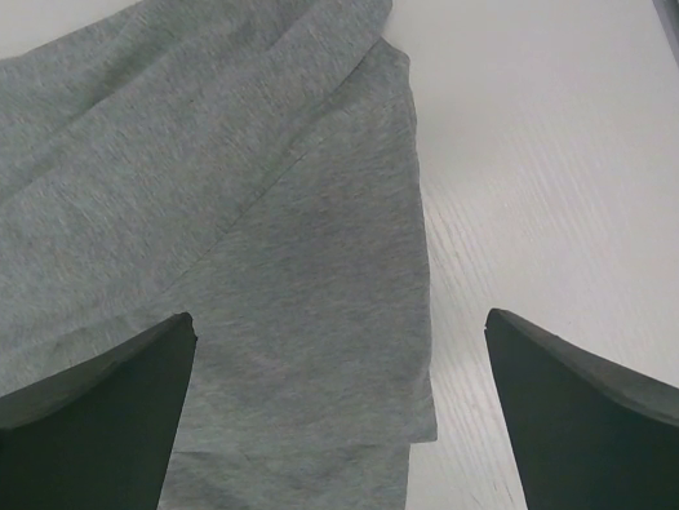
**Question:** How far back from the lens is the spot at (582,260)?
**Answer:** It's roughly 297 millimetres from the lens.

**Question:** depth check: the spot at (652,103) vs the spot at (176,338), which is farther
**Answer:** The spot at (652,103), I'd say.

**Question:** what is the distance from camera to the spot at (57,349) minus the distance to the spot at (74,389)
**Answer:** 218 millimetres, approximately.

